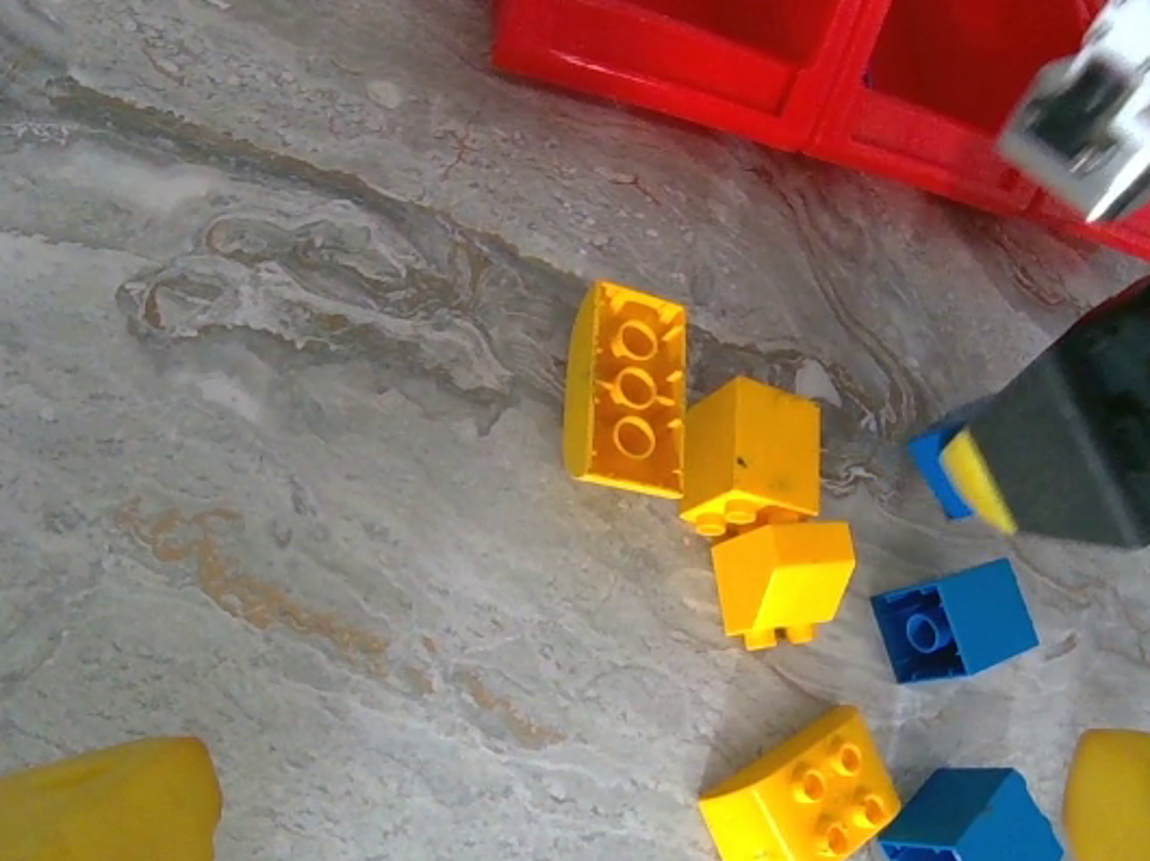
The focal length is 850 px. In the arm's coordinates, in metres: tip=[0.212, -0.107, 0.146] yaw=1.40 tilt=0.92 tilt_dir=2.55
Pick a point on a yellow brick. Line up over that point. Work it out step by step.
Yellow brick: at (810, 801)
Spot straight below the gripper: (370, 789)
Gap right in the picture: about 0.117 m
Gap up in the picture: about -0.002 m
Picture right, in the arm's axes = (cos(yaw), sin(yaw)) = (cos(1.40), sin(1.40)) = (0.170, 0.985)
Picture up, in the arm's axes = (-sin(yaw), cos(yaw)) = (-0.985, 0.170)
Move = gap right * picture right + gap up * picture up = 0.117 * (0.170, 0.985) + (-0.002) * (-0.985, 0.170) = (0.022, 0.115) m
Target = tip + move = (0.212, -0.107) + (0.022, 0.115) = (0.234, 0.008) m
Distance to move = sqrt(0.022^2 + 0.115^2) = 0.117 m
Lined up to begin with (within 0.02 m)? 0.117 >= 0.02, so no
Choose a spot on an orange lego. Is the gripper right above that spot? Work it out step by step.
Orange lego: at (751, 432)
Spot straight below the gripper: (370, 789)
Gap right in the picture: about 0.095 m
Gap up in the picture: about 0.102 m
Picture right, in the arm's axes = (cos(yaw), sin(yaw)) = (cos(1.40), sin(1.40)) = (0.170, 0.985)
Picture up, in the arm's axes = (-sin(yaw), cos(yaw)) = (-0.985, 0.170)
Move = gap right * picture right + gap up * picture up = 0.095 * (0.170, 0.985) + 0.102 * (-0.985, 0.170) = (-0.084, 0.111) m
Target = tip + move = (0.212, -0.107) + (-0.084, 0.111) = (0.128, 0.004) m
Distance to move = sqrt((-0.084)^2 + 0.111^2) = 0.139 m
Lined up (within 0.02 m)? 0.139 >= 0.02, so no
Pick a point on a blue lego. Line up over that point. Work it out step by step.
Blue lego: at (973, 849)
Spot straight below the gripper: (370, 789)
Gap right in the picture: about 0.170 m
Gap up in the picture: about -0.015 m
Picture right, in the arm's axes = (cos(yaw), sin(yaw)) = (cos(1.40), sin(1.40)) = (0.170, 0.985)
Picture up, in the arm's axes = (-sin(yaw), cos(yaw)) = (-0.985, 0.170)
Move = gap right * picture right + gap up * picture up = 0.170 * (0.170, 0.985) + (-0.015) * (-0.985, 0.170) = (0.044, 0.165) m
Target = tip + move = (0.212, -0.107) + (0.044, 0.165) = (0.256, 0.058) m
Distance to move = sqrt(0.044^2 + 0.165^2) = 0.171 m
Lined up to begin with (within 0.02 m)? 0.171 >= 0.02, so no
